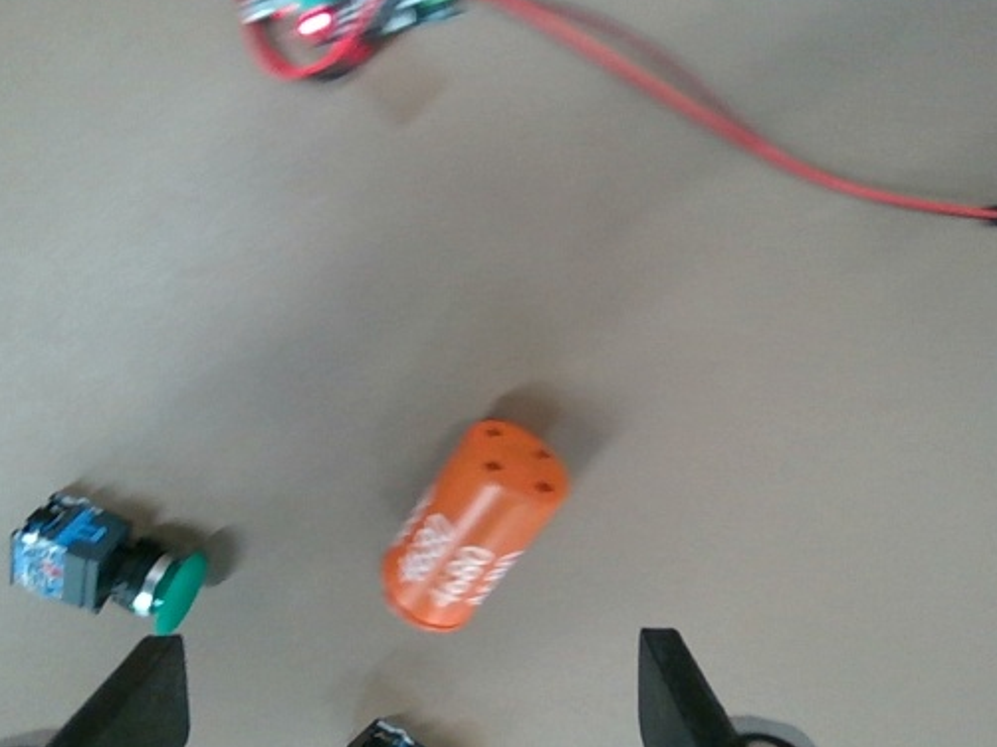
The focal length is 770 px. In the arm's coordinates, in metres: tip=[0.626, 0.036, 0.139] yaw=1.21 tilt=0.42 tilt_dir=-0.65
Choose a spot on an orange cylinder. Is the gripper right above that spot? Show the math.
Orange cylinder: pixel (502, 488)
Going straight down, the gripper lands at: (485, 338)
Offset right in the image ≈ 0.009 m
Offset up in the image ≈ -0.039 m
Image right, in the arm's axes = (cos(yaw), sin(yaw)) = (cos(1.21), sin(1.21)) = (0.353, 0.936)
Image up, in the arm's axes = (-sin(yaw), cos(yaw)) = (-0.936, 0.353)
Move = offset right × image right + offset up × image up = 0.009 × (0.353, 0.936) + (-0.039) × (-0.936, 0.353) = (0.040, -0.005) m
Goal = tip + move = (0.626, 0.036) + (0.040, -0.005) = (0.666, 0.031) m
Distance to move = √(0.040² + (-0.005)²) = 0.040 m
Lined up (within 0.02 m)? 0.040 ≥ 0.02, so no
